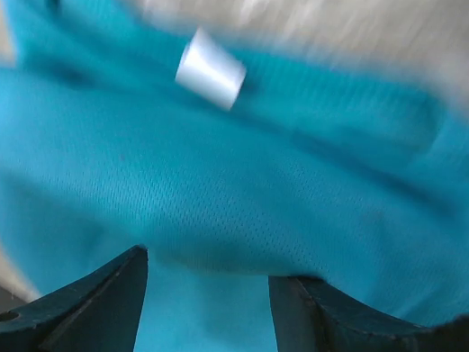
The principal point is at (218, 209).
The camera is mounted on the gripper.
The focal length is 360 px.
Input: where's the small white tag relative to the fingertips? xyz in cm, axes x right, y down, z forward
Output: (0.1, -7.1, -1.5)
